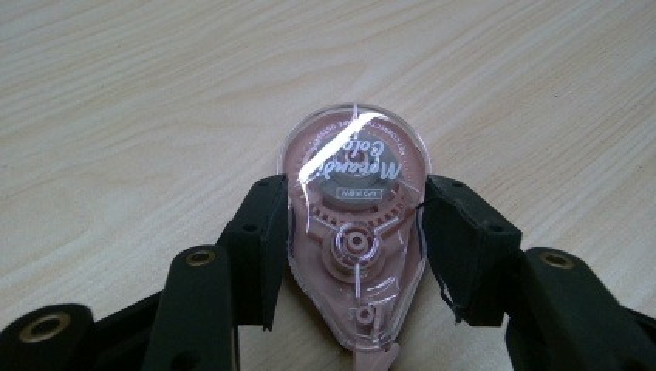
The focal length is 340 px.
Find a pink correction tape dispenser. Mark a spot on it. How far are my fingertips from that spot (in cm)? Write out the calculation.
Where the fingertips would meet: pixel (356, 208), depth: about 11.4 cm
Pink correction tape dispenser: pixel (353, 163), depth: about 10.2 cm
Forward = object depth - fingertip depth = 10.2 - 11.4 = -1.2 cm
Right of the fingertips: about -0.2 cm
Down from the fingertips: about -1.4 cm
Straight-line distance = sqrt(forward^2 + right^2 + down^2) = sqrt((-1.2)^2 + (-0.2)^2 + (-1.4)^2) = 1.9 cm
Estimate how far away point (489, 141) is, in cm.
13.3
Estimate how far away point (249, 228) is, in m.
0.07
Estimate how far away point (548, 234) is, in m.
0.11
